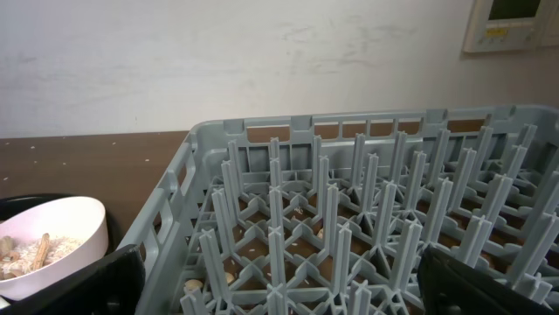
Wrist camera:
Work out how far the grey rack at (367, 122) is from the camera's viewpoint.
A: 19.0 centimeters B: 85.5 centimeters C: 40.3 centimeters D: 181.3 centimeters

C

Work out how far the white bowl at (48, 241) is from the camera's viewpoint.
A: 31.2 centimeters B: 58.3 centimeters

A

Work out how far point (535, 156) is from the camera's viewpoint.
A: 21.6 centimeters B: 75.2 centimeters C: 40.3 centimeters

C

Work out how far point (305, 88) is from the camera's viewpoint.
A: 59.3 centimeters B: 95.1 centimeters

A

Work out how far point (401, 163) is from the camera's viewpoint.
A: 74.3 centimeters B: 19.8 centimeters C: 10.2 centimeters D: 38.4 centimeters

D

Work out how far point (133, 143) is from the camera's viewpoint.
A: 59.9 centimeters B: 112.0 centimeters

A

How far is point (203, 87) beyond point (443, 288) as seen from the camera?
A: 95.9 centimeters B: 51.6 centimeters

B

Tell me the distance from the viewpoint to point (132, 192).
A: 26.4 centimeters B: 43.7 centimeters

B

